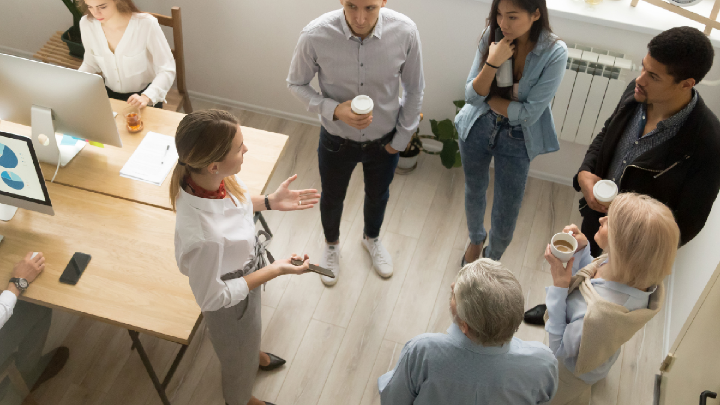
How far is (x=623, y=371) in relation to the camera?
2.68 metres

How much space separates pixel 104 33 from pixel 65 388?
1.84 metres

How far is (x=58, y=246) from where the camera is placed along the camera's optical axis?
2178mm

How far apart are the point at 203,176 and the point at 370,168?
40.4 inches

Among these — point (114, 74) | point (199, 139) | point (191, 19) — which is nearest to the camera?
point (199, 139)

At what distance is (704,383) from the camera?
1.97 meters

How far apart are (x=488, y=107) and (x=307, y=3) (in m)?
1.58

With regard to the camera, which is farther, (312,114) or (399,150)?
(312,114)

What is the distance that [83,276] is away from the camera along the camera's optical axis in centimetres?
209

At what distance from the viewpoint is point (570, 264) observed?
6.36 feet

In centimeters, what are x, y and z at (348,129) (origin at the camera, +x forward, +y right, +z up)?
(236, -5, 32)

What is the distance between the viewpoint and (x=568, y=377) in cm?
205

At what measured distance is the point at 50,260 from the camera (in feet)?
6.98

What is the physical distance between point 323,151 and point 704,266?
6.27ft

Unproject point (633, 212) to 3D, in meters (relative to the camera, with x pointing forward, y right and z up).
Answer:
(1.66, 0.86, -0.03)

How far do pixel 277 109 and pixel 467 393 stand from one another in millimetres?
2961

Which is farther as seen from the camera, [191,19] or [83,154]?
[191,19]

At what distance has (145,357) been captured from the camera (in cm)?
237

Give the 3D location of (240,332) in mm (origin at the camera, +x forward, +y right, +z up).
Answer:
(2045, -460, -502)

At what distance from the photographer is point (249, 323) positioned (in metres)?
2.05

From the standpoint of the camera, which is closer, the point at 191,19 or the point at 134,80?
the point at 134,80

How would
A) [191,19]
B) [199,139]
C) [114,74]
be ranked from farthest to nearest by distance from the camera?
[191,19]
[114,74]
[199,139]

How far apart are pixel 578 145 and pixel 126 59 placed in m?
2.76
